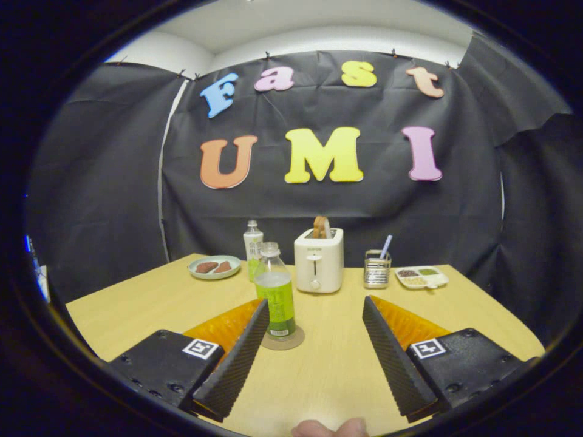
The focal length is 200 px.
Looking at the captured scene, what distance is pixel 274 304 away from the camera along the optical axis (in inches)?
10.96

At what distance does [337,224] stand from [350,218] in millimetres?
57

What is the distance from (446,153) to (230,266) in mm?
1015

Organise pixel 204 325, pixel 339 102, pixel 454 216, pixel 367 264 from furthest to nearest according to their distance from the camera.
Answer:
pixel 339 102
pixel 454 216
pixel 367 264
pixel 204 325

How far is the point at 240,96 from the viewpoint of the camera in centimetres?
85.3

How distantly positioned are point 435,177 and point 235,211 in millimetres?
876

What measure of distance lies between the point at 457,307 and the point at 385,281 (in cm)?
22.7

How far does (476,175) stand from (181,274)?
1.29 metres

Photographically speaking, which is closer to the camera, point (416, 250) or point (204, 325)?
point (204, 325)

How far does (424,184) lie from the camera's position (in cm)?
64.2

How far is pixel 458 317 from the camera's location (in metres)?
0.24

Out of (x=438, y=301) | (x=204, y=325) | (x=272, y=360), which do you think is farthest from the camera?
(x=438, y=301)

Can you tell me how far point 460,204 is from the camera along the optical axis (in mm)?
586

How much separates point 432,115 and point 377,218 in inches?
24.95

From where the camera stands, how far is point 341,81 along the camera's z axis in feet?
2.34

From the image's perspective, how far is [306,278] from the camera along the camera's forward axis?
19.34 inches

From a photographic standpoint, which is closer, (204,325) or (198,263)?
(204,325)

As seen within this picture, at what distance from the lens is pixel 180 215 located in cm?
95.0

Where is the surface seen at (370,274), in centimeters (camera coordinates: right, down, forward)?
(21.5, 17.9, 48.8)

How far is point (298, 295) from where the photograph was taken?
0.48 metres

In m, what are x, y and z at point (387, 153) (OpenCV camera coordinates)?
(0.383, -0.312, 0.688)

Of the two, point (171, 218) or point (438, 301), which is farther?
point (171, 218)

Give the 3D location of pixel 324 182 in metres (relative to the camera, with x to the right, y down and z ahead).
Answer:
(0.129, -0.163, 0.760)
